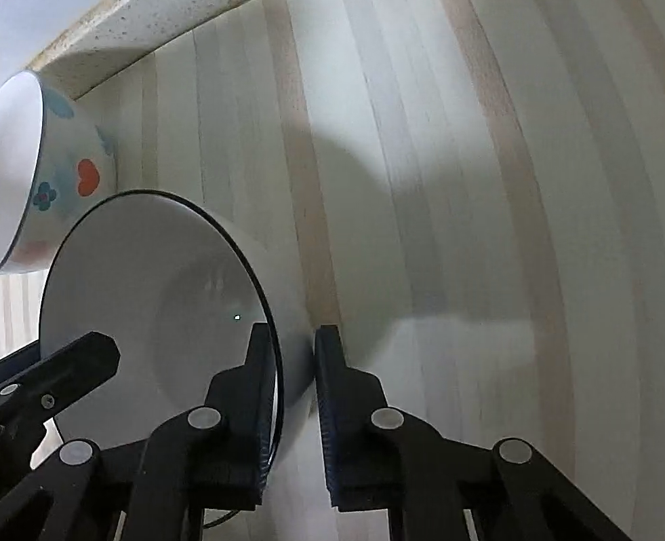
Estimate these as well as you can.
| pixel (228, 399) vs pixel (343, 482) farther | pixel (228, 399) |
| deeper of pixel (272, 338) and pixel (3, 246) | pixel (3, 246) |
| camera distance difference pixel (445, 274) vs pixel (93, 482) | 8.9 cm |
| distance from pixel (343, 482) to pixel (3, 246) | 23.2 cm |
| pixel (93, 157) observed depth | 18.6 cm |
